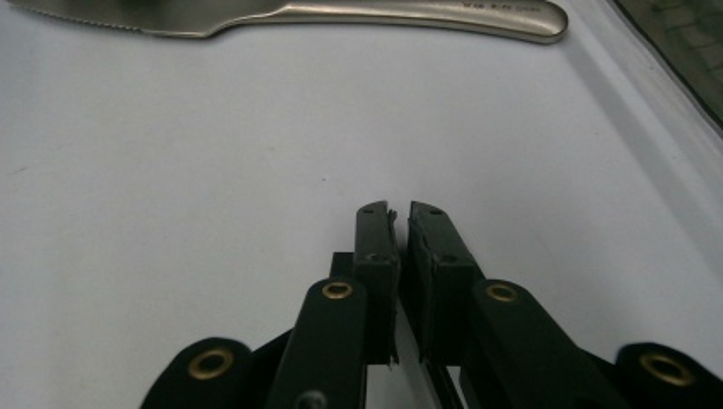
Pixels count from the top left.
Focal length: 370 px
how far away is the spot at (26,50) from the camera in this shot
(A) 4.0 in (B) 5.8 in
B

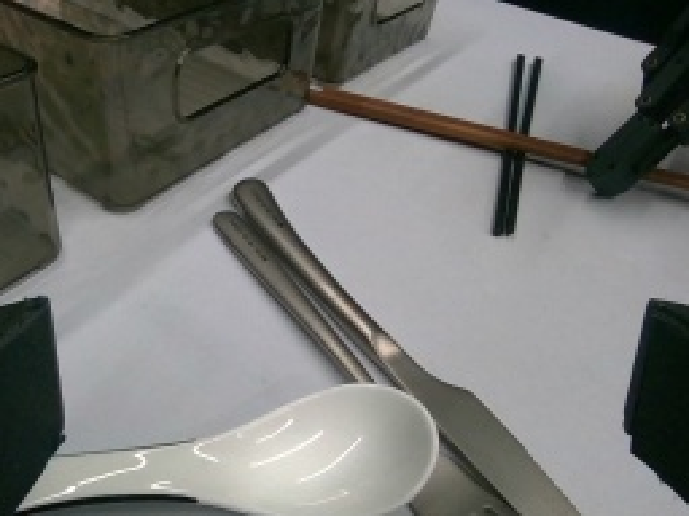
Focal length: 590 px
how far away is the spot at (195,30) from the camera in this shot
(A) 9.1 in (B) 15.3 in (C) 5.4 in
A

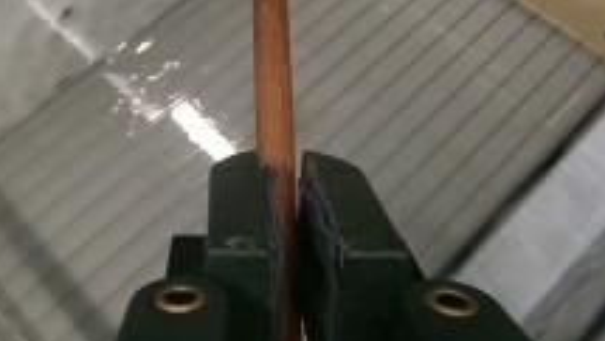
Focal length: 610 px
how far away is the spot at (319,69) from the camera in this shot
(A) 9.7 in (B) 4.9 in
A

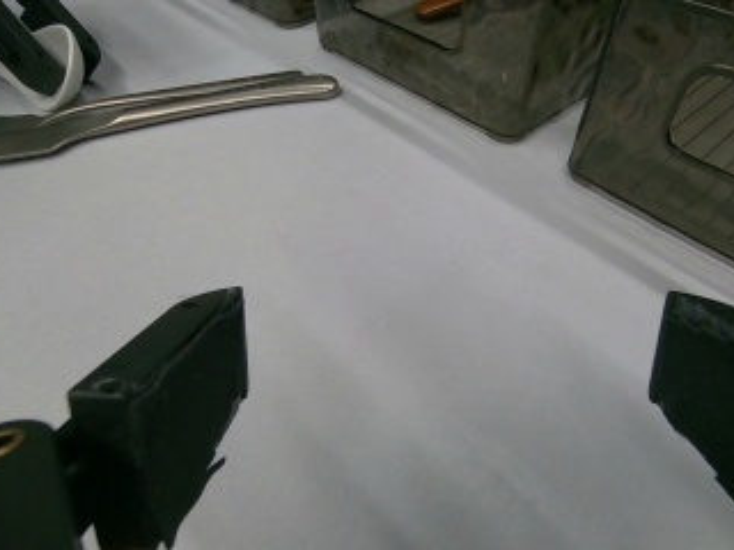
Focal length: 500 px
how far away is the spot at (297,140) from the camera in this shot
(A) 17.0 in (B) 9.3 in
B

